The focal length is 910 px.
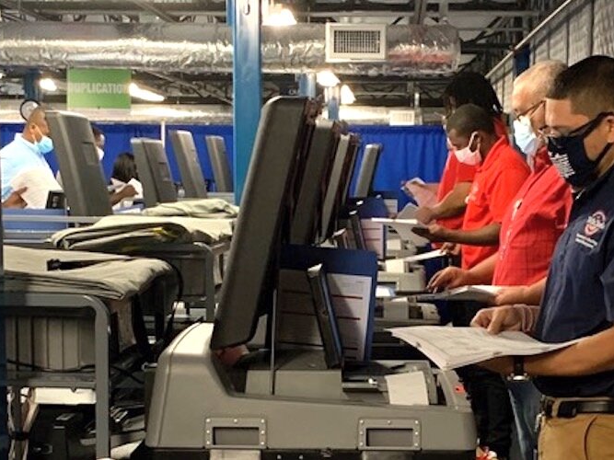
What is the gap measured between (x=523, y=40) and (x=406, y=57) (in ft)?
4.23

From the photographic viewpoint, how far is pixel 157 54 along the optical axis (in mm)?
9087

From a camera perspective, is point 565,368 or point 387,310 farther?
point 387,310

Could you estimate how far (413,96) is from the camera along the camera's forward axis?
1743 centimetres

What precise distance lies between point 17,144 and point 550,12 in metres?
5.13

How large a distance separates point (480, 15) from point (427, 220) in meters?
6.51

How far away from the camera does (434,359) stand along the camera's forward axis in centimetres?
157

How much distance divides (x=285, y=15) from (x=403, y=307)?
5.27 meters

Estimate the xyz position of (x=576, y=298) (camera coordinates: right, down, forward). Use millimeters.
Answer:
(571, 145, 1917)

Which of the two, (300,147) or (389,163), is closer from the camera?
(300,147)

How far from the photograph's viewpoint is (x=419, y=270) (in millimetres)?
4256

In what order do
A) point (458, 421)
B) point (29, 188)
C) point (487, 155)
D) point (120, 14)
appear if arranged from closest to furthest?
point (458, 421), point (487, 155), point (29, 188), point (120, 14)

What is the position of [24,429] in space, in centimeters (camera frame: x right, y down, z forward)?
(-69, 48, 221)

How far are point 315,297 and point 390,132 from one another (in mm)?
10836

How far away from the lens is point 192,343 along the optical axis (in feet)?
5.14

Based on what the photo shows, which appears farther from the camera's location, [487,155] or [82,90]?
[82,90]

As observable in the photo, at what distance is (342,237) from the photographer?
3.22m

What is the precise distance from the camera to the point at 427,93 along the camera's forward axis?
18.1 metres

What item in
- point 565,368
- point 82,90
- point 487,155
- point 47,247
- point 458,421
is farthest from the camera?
point 82,90

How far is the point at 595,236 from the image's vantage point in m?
1.89

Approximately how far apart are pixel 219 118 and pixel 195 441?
1607 centimetres

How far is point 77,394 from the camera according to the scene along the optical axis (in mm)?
2156

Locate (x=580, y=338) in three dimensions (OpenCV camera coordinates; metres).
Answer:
(0.57, 0.23, 1.89)
